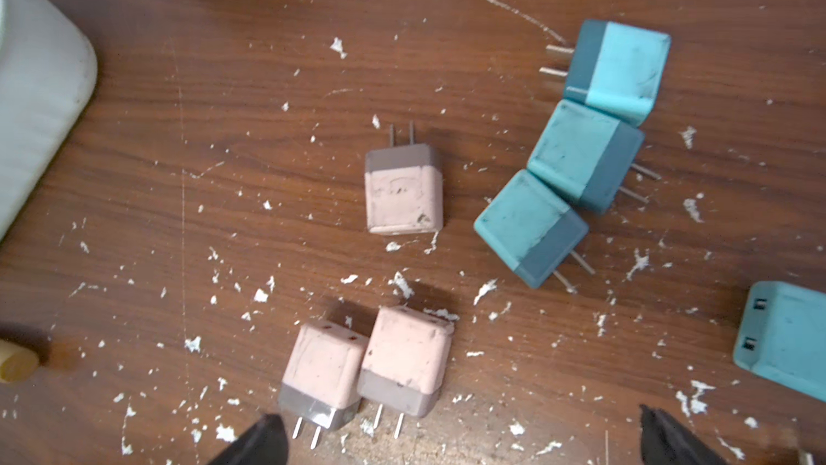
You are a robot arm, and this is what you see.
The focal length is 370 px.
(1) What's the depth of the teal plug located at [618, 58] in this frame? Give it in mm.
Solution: 188
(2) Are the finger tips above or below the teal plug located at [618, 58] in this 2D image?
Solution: below
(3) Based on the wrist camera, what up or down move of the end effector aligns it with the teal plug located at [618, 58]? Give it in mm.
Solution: 75 up
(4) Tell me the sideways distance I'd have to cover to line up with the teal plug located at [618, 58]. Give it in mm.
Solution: 86 to the right
